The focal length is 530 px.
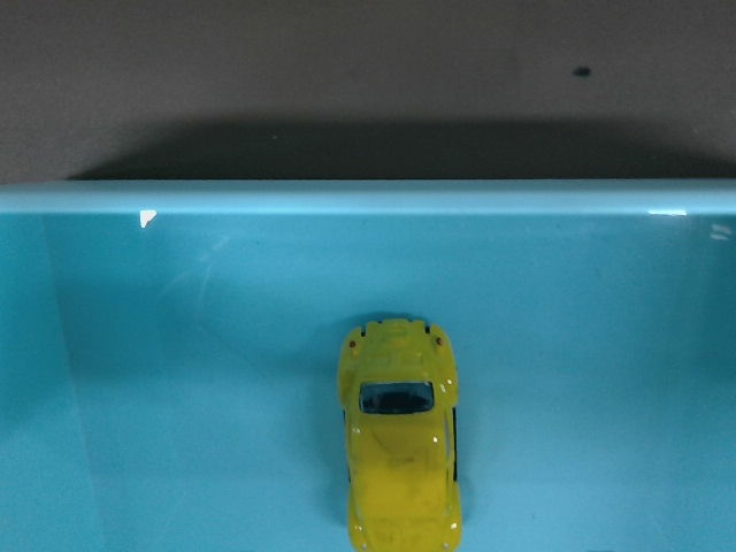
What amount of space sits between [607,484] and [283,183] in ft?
0.618

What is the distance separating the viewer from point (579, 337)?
0.214 meters

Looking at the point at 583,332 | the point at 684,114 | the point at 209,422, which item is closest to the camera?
the point at 684,114

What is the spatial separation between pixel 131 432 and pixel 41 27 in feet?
0.550

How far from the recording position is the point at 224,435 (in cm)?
23.5

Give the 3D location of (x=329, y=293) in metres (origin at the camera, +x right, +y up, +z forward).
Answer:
(-0.016, -0.008, 0.214)

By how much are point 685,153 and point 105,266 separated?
0.227 m

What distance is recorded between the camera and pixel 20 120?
7.97 inches

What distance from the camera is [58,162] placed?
206mm

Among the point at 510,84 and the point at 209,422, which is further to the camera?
the point at 209,422

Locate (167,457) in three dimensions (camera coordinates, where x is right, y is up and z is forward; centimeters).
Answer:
(-9.1, -8.3, 24.0)

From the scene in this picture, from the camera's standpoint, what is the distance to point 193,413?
0.233 meters

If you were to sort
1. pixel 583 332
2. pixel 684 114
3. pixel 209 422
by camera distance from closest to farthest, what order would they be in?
pixel 684 114 < pixel 583 332 < pixel 209 422

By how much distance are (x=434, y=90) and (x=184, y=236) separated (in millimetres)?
111

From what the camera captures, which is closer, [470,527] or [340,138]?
[340,138]

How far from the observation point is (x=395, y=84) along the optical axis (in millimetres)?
192

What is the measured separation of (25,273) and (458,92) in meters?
0.179

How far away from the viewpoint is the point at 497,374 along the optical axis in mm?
220

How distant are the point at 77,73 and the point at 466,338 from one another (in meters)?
0.180

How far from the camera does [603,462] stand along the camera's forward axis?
0.750 ft

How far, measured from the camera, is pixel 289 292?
21.5cm

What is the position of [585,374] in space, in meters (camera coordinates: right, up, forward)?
(0.089, -0.041, 0.218)
